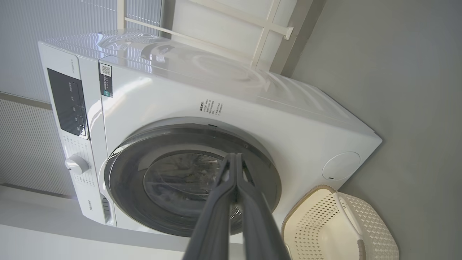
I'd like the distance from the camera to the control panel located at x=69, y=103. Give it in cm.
35.4 cm
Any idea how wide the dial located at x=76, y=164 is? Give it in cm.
5.2 cm
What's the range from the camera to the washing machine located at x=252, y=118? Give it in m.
0.383 m
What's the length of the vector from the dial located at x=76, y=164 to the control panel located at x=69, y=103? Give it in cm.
17.4 cm
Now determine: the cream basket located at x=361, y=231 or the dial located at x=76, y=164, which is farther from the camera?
the dial
